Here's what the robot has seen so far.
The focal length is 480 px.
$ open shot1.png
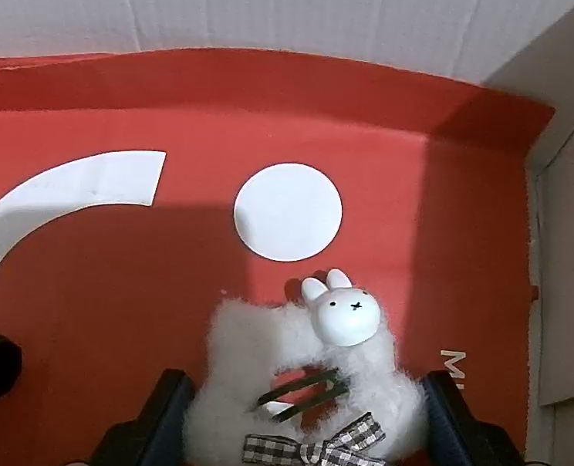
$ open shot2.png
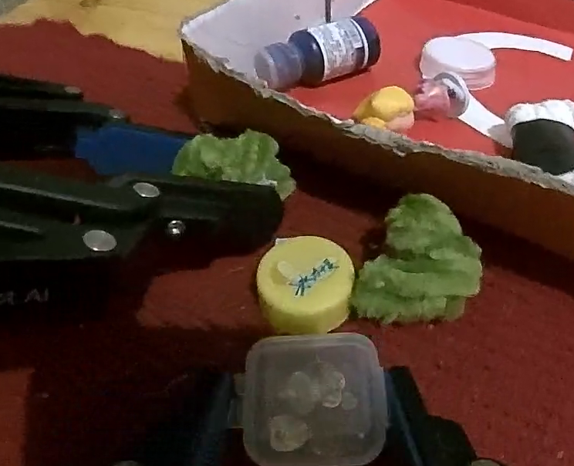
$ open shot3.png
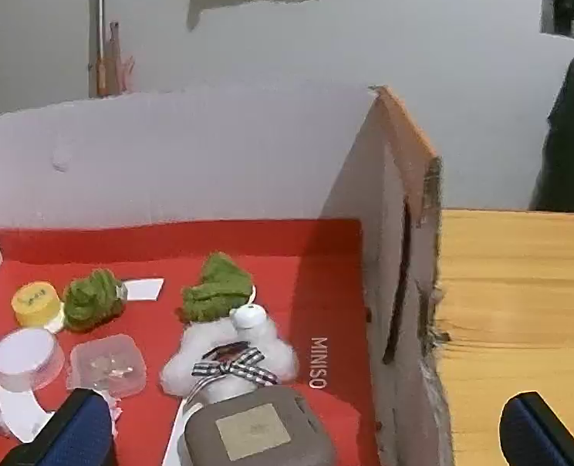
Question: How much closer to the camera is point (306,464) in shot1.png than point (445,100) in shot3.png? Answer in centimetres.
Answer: 97.0 cm

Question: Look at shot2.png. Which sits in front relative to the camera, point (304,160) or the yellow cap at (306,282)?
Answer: The yellow cap at (306,282)

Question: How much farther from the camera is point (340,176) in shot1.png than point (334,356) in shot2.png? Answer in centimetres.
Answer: 3.0 cm

